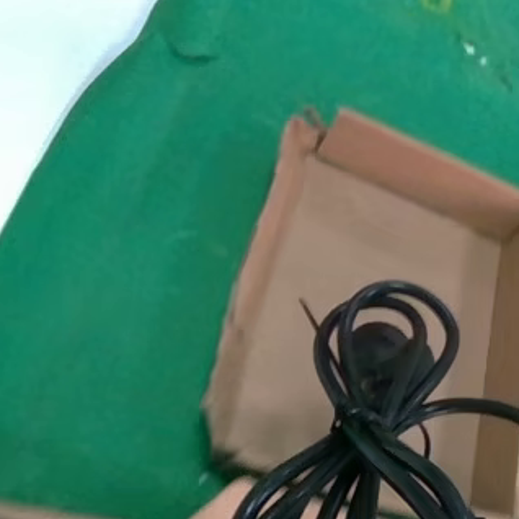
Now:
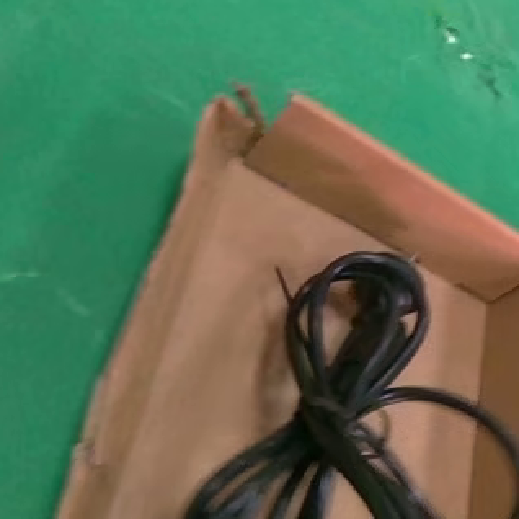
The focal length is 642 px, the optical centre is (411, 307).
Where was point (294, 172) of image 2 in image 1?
[348, 159]
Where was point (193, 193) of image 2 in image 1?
[281, 177]
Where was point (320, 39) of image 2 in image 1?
[366, 67]
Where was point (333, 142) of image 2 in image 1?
[368, 137]
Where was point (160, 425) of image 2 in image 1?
[272, 318]
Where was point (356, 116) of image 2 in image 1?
[394, 118]
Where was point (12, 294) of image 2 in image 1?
[185, 244]
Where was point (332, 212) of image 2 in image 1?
[377, 185]
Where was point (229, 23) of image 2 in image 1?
[302, 67]
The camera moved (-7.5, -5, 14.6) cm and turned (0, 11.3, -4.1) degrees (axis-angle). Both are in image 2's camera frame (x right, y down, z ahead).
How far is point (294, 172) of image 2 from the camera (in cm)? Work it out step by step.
Match in image 1: (348, 159)
Lens distortion: small
Corrected for the turn = (348, 159) rotated by (0, -11.3, 4.1) degrees = (227, 144)
Parallax in x = 227 − 294 = -67 px
Pixels from centre = 227 − 411 = -184 px
Depth = (focal length × move right − pixels from centre × move ahead) ÷ parallax = (642 × (-7.5) − (-184) × 14.6) ÷ (-67) = (-4815 − (-2686.4)) ÷ (-67) = -2128.6 ÷ (-67) = 31.8 cm
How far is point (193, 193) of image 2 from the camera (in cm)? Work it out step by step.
Match in image 1: (281, 177)
Lens distortion: small
Corrected for the turn = (281, 177) rotated by (0, -11.3, 4.1) degrees = (153, 155)
Parallax in x = 153 − 193 = -40 px
Pixels from centre = 153 − 411 = -258 px
Depth = (focal length × move right − pixels from centre × move ahead) ÷ parallax = (642 × (-7.5) − (-258) × 14.6) ÷ (-40) = (-4815 − (-3766.8)) ÷ (-40) = -1048.2 ÷ (-40) = 26.2 cm
